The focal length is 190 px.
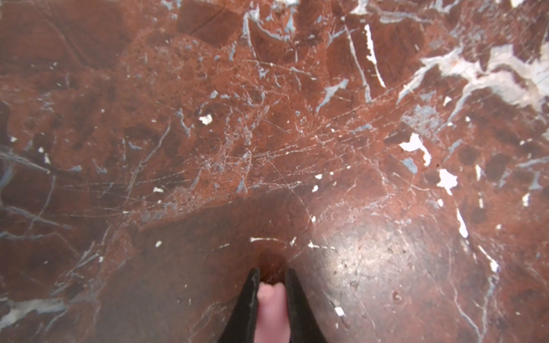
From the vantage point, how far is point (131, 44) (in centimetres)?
10.1

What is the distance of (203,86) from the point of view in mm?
101

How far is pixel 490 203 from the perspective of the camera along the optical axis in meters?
0.098

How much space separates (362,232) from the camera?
98 mm

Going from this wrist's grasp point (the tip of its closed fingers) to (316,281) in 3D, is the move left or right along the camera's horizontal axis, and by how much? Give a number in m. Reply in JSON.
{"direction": "right", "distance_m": 0.023}

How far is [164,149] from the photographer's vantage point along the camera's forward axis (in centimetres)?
10.0

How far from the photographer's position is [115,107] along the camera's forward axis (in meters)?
0.101

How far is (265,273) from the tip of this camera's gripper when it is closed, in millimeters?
5

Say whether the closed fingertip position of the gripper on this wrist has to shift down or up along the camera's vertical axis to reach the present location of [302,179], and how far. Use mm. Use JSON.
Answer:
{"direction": "up", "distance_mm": 47}

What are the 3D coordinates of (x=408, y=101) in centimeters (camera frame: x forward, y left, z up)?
(10.0, -7.0, 3.4)

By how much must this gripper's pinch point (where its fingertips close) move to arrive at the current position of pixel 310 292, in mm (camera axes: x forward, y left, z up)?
(4, -20, -7)

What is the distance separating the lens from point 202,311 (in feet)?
0.322

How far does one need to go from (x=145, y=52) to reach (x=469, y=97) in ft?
0.558

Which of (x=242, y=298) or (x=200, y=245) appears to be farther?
(x=200, y=245)

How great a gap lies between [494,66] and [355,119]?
76 millimetres

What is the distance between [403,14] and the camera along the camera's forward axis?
0.330ft

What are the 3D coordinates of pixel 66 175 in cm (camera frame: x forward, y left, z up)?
(10.0, 10.8, -0.2)

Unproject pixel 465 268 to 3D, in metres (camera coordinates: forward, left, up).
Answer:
(0.098, -0.097, -0.046)

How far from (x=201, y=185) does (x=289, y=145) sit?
49mm

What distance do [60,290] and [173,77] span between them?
0.119 m

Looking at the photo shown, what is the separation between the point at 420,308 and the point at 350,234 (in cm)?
4.9

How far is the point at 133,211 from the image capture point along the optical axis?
10.0 centimetres

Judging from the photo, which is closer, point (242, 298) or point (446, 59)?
point (242, 298)

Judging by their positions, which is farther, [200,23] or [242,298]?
[200,23]

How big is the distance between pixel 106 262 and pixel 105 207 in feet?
0.087
